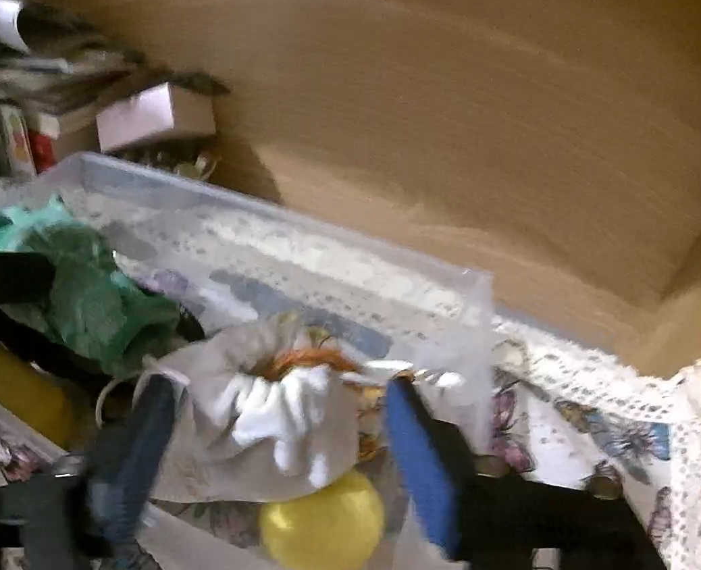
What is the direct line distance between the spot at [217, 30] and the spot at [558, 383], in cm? 36.6 cm.
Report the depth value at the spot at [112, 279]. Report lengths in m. 0.159 m.
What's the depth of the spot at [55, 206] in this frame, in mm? 161 mm.
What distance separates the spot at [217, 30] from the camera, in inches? 10.9 in.
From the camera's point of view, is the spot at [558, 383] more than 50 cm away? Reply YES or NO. NO.
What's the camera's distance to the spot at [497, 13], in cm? 23.1 cm.
